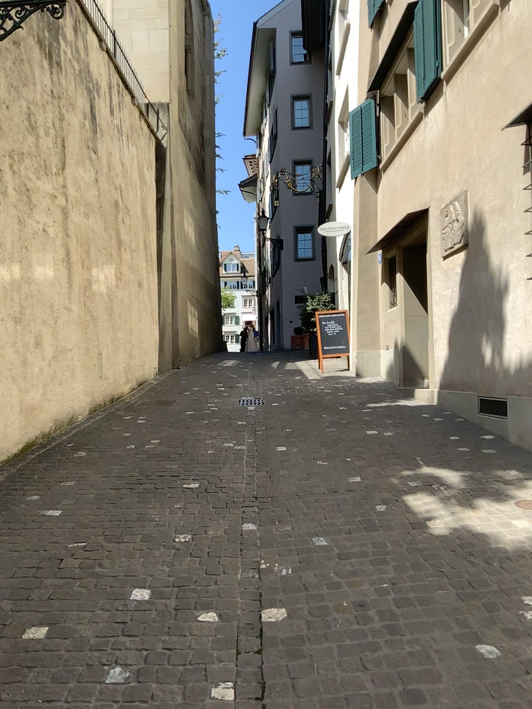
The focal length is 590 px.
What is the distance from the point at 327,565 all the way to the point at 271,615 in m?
0.55

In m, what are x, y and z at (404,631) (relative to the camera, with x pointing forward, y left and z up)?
(2.52, -0.59, -1.19)

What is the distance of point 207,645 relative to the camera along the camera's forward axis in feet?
8.17

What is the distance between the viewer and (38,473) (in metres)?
4.79

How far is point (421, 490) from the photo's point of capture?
4250mm

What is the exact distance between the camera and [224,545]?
3436mm

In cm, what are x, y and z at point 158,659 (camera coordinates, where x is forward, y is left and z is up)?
(239, 44, -124)

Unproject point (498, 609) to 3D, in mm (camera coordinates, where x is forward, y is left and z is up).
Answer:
(2670, -1046, -1160)

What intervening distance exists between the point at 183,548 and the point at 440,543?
1.48 metres

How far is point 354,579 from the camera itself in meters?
3.00

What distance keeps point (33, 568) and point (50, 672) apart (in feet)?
3.16

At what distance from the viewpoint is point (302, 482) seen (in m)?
4.53

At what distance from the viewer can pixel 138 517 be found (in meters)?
3.84

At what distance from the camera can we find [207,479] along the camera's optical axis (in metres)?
4.63

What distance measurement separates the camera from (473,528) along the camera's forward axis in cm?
356
